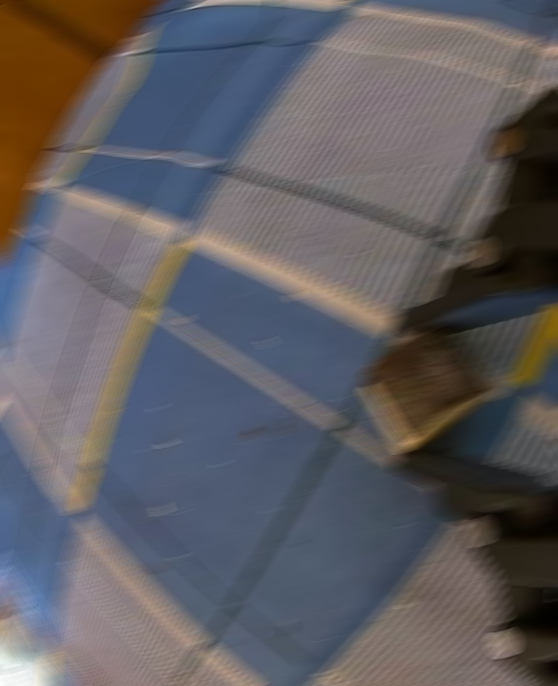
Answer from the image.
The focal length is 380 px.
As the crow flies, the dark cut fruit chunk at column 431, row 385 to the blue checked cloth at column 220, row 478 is 9.8 cm.
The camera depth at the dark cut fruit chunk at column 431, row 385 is 9.2 cm.
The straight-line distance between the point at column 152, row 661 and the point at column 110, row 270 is 22.7 cm.
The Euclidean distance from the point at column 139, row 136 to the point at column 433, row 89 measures 17.5 cm.
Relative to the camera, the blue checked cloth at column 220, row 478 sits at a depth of 15.0 cm.
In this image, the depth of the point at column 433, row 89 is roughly 13.2 cm.
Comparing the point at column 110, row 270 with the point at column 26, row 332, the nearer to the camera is the point at column 110, row 270.
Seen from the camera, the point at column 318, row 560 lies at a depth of 12.6 cm.
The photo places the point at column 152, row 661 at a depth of 15.4 cm.
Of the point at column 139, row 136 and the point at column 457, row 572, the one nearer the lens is the point at column 457, row 572.
